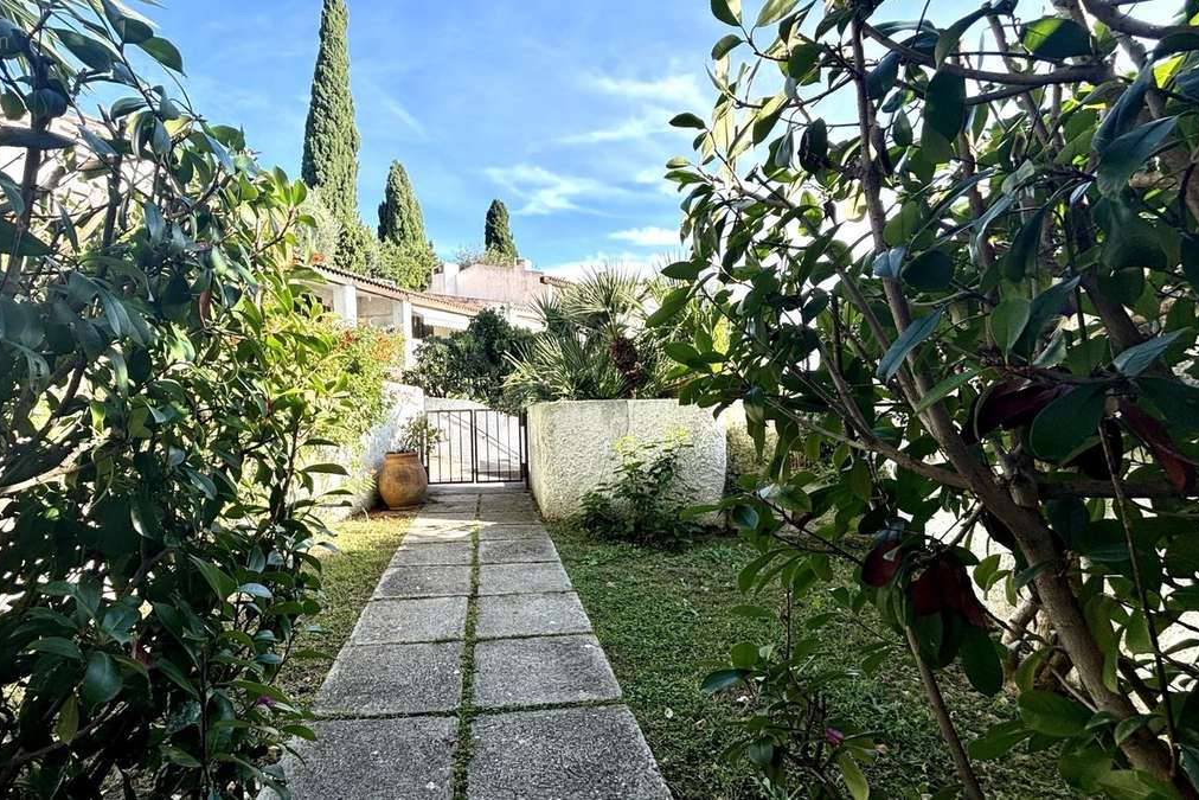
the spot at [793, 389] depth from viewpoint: 4.9ft
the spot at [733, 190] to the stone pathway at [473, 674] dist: 6.5ft
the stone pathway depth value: 8.9ft
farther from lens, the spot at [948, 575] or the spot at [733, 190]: the spot at [733, 190]
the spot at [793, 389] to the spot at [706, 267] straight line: 1.1ft
